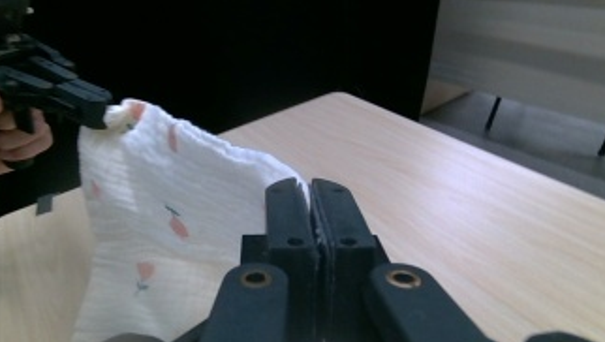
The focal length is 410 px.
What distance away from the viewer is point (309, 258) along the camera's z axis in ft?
0.247

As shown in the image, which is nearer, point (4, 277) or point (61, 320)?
point (61, 320)

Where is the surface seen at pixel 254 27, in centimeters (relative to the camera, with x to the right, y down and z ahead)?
(-16.2, -47.7, 136.6)

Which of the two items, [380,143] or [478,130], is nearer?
[380,143]

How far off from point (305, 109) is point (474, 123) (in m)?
1.486

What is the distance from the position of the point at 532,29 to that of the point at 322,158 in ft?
4.140

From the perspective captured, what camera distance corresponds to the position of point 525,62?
5.054 feet

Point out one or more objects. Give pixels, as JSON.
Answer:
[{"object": "cloth", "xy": [153, 235]}]

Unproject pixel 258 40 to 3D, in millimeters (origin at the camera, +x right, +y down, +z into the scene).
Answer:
(-153, -442, 1394)

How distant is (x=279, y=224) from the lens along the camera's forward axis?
0.082 meters

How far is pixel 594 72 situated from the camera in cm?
138.2

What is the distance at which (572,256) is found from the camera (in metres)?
0.390

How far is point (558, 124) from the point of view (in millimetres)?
1867

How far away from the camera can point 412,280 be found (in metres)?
0.069

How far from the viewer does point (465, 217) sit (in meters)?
0.448

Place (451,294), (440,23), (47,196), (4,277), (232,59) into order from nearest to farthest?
(451,294)
(4,277)
(47,196)
(232,59)
(440,23)

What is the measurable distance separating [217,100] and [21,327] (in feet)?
3.656

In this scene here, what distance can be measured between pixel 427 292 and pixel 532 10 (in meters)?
1.667
